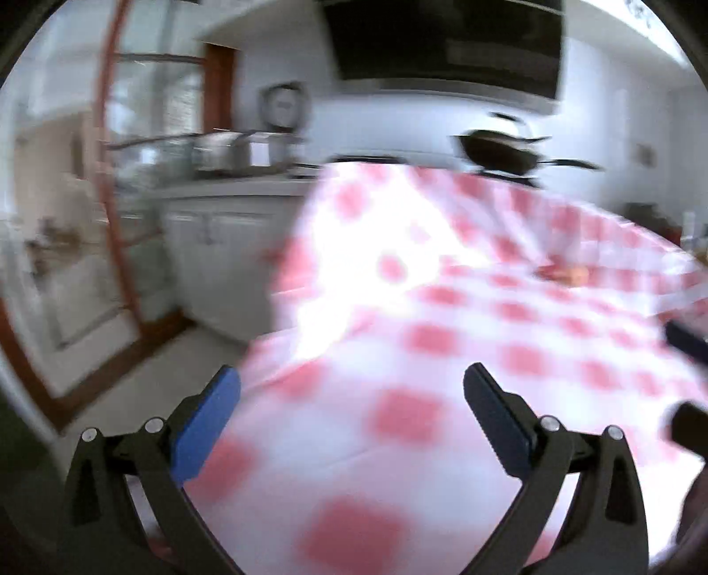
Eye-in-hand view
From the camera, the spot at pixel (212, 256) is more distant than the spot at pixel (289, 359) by 72.4 cm.
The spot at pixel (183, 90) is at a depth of 97.2 cm.
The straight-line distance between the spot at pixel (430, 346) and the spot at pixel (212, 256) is 96.0 cm.
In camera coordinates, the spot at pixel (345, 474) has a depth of 15.5 cm.
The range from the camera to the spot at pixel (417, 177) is 51.4 cm.
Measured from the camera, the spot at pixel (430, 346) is 28.0 cm away.
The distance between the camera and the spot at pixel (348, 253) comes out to 31.7 cm.
